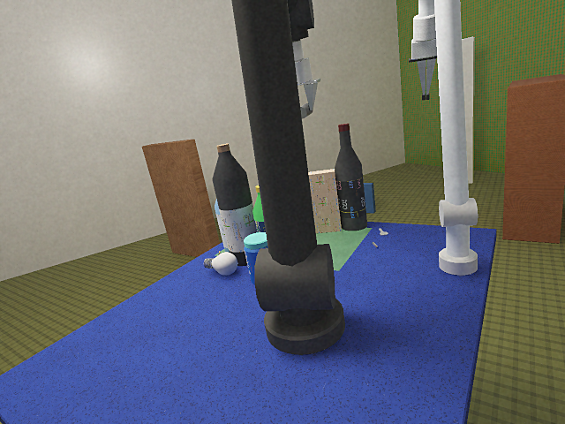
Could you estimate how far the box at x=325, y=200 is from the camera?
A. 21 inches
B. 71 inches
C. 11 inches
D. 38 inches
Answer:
D
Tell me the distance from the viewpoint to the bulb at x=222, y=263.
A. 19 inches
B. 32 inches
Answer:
B
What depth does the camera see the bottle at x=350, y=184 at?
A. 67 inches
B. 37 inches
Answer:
B
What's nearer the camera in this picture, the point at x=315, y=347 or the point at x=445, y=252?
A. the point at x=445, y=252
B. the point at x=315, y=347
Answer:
B
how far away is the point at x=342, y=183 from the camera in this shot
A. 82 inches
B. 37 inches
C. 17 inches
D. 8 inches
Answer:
B
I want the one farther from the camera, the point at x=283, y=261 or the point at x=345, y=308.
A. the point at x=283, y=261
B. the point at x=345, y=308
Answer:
B
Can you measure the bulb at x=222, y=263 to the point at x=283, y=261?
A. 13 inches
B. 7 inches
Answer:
A
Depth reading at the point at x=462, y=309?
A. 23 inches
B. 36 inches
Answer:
A
